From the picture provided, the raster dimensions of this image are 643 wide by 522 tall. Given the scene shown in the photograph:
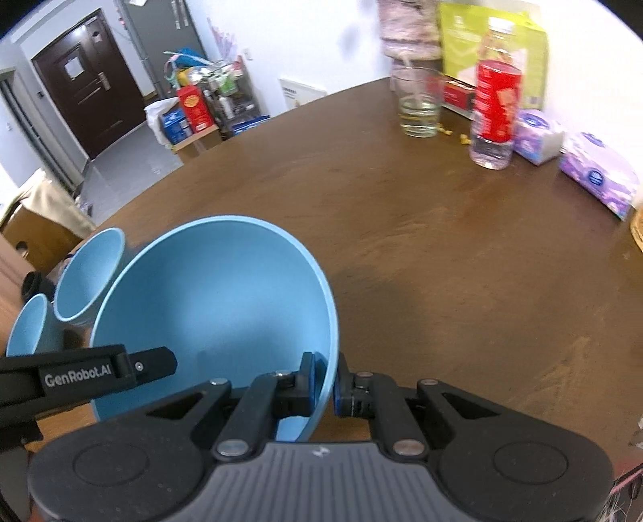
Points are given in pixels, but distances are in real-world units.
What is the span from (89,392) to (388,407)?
10.8 cm

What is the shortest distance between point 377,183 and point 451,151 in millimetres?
149

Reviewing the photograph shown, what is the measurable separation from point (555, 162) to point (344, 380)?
527 mm

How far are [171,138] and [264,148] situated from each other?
4.972 feet

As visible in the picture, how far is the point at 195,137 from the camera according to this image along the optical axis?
1.551m

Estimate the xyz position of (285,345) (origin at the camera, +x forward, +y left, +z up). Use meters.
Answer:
(0.178, 0.022, -0.033)

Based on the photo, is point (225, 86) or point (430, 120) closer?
point (430, 120)

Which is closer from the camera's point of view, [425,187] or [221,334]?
[221,334]

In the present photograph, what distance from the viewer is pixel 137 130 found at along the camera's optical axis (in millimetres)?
3313

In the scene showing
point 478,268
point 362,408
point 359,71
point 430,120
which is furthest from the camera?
point 359,71

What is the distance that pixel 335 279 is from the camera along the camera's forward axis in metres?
0.317

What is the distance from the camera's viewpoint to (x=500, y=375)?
0.228 metres

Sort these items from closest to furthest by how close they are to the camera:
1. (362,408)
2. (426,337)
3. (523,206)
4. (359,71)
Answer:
(362,408) < (426,337) < (523,206) < (359,71)

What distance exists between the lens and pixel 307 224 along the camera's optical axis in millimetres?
368

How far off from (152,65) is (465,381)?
3164 millimetres

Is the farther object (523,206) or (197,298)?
(523,206)

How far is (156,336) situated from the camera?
0.174m

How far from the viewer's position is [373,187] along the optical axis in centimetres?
38.4

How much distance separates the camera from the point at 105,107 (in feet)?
9.433

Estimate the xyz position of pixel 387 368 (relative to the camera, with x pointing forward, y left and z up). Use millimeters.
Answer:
(256, -57, -69)

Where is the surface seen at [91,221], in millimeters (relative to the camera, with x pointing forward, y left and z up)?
(617, 631, 187)

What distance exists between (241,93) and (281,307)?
202.8 centimetres

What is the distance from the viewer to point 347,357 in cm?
26.9
